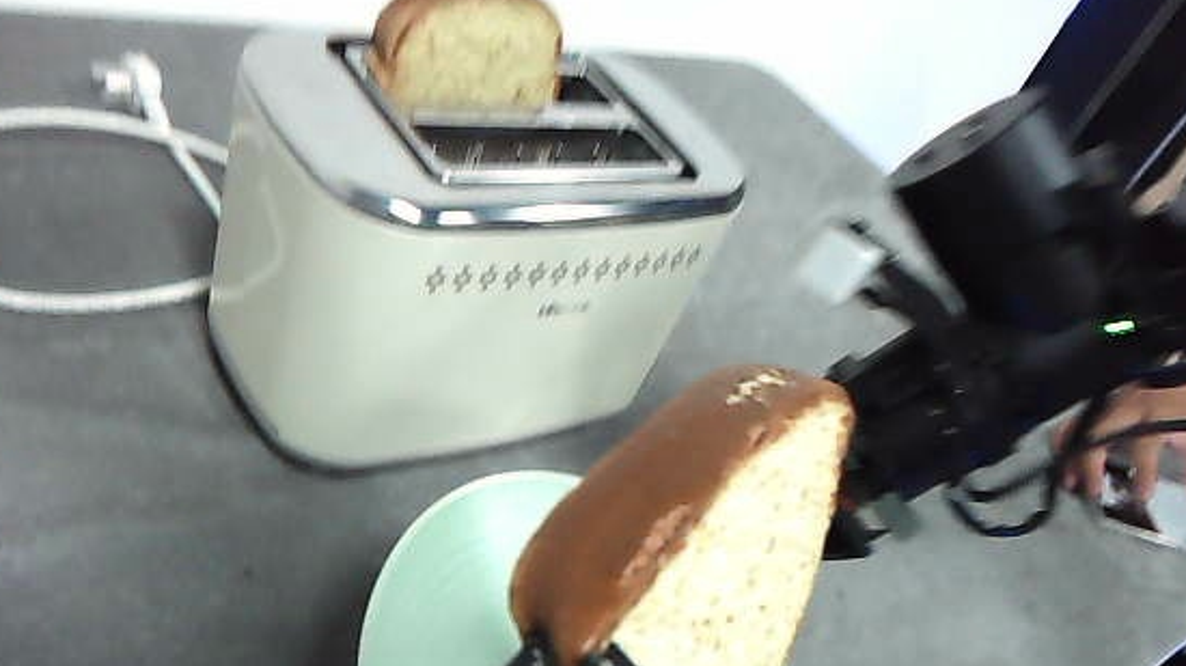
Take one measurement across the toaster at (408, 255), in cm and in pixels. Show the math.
True span: about 25.0 cm
Opposite edges: (219, 242), (699, 276)
Span in the image = sqrt((699 - 219)^2 + (276 - 242)^2) = 481 px
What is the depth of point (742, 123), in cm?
105.4
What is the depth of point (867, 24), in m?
1.272
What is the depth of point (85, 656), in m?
0.417
